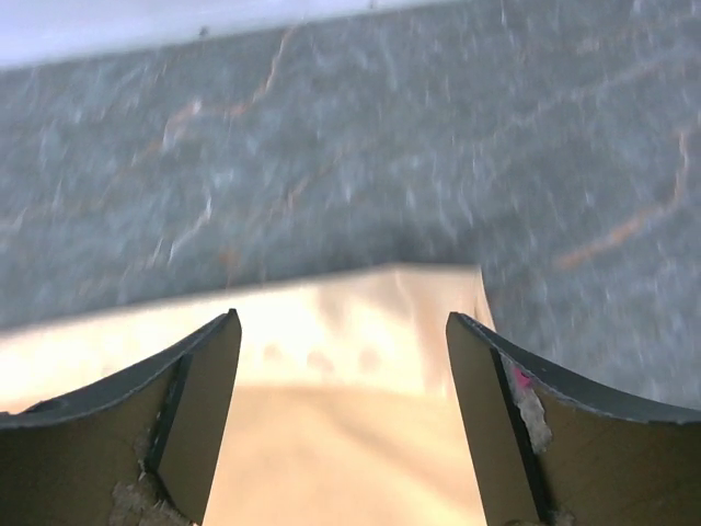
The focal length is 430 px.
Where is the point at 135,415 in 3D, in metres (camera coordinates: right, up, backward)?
(-0.038, -0.027, -0.076)

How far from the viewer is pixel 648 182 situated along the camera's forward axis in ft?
0.796

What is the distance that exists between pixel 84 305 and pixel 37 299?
2.9 cm

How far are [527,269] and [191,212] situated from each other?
7.73 inches

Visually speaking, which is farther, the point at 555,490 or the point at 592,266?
the point at 592,266

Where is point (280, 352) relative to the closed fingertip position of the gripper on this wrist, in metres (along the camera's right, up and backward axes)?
(-0.036, -0.029, -0.092)

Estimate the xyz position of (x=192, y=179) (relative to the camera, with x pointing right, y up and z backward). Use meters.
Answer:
(-0.093, 0.050, -0.252)

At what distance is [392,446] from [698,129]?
0.251m

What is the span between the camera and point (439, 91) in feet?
0.826

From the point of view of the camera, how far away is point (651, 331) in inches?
9.25

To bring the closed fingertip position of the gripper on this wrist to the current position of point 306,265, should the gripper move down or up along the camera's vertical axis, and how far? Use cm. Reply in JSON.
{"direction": "up", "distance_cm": 2.0}

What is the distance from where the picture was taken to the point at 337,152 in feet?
0.822

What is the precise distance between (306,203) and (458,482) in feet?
0.579

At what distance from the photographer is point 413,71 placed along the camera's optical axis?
9.98 inches

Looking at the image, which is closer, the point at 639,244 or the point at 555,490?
the point at 555,490

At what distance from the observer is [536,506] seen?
0.081 metres

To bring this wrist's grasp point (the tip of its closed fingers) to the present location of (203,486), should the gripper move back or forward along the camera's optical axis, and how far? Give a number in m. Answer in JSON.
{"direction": "back", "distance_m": 0.039}

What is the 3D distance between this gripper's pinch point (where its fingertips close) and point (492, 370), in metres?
0.058

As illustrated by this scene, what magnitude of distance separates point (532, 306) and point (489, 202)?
0.064 meters

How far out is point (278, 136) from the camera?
25.3 centimetres

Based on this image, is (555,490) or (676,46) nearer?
(555,490)

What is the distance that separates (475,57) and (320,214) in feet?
0.433

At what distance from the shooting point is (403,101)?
0.252m

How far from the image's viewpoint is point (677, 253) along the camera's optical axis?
23.8cm

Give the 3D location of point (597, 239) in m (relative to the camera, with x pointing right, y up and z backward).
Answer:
(0.141, 0.014, -0.241)
